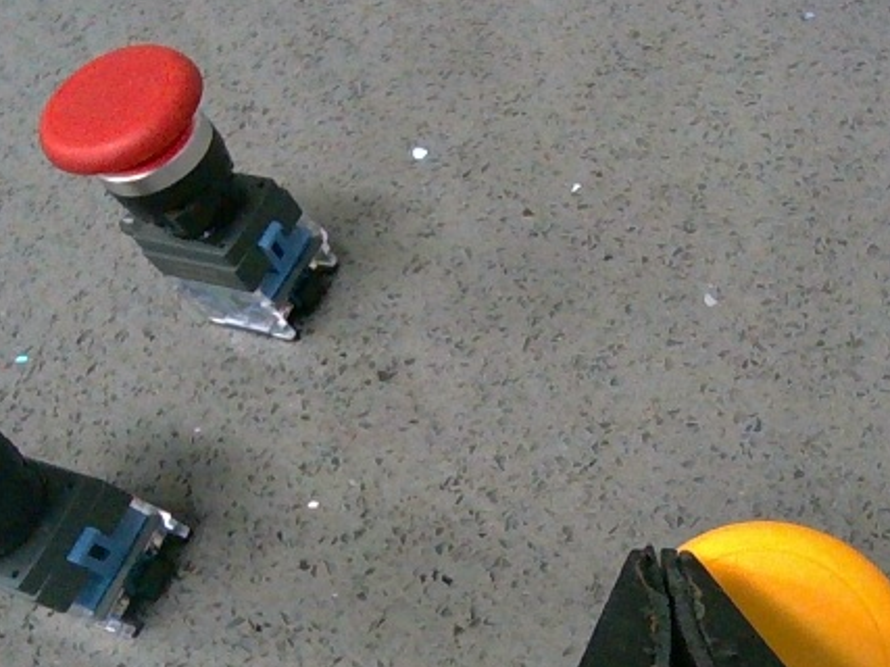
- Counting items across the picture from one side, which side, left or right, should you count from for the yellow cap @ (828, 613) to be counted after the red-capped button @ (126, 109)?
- Left
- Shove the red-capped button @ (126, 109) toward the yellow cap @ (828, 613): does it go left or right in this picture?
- Right
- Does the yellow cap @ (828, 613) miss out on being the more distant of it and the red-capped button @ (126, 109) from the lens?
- Yes
